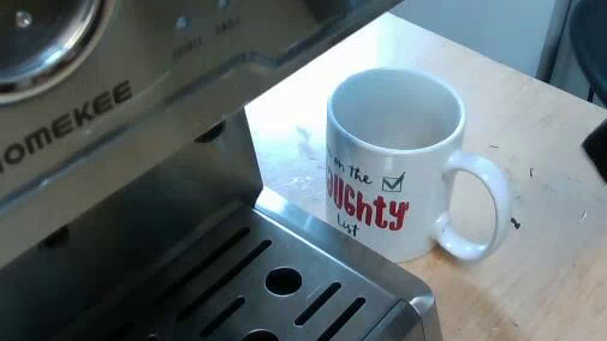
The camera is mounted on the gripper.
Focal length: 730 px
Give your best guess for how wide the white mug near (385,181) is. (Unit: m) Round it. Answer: 0.10
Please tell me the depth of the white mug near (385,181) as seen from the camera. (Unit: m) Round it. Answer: 0.41
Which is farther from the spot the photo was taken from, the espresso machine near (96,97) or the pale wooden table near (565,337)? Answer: pale wooden table
